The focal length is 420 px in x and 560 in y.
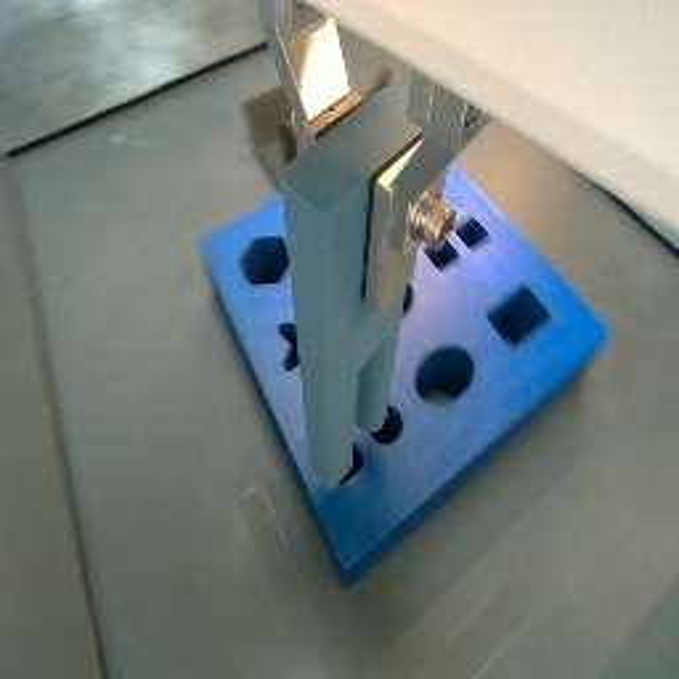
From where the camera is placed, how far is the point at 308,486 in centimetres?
25.3

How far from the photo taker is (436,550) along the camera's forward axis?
0.28m

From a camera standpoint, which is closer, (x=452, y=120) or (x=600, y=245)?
(x=452, y=120)

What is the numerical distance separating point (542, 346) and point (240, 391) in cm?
22.9

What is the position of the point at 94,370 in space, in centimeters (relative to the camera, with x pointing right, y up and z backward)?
(-20.0, -1.7, -34.8)

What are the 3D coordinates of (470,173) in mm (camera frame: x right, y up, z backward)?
(150, 136, -444)

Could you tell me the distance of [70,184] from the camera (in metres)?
0.45

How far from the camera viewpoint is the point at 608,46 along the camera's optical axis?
60mm

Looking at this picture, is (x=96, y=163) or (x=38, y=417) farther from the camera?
(x=96, y=163)

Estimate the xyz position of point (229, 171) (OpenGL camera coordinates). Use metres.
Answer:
(-0.112, 0.141, -0.454)

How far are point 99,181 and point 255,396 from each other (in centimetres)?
27.9

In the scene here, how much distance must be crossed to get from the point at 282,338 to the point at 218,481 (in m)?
0.09

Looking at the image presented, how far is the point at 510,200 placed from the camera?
1.398ft

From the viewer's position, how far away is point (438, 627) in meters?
0.26

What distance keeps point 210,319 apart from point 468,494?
0.779 ft

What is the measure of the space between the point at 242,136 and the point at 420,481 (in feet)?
1.21

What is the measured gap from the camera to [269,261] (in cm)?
36.1

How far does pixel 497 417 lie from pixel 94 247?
0.39 meters

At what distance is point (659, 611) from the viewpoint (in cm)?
26.4

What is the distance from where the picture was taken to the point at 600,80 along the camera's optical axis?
6.1 cm

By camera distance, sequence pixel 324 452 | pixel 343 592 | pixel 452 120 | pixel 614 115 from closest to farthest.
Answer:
1. pixel 614 115
2. pixel 452 120
3. pixel 324 452
4. pixel 343 592

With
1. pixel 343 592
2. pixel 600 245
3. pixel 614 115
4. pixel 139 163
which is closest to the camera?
pixel 614 115

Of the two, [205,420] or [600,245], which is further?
[600,245]
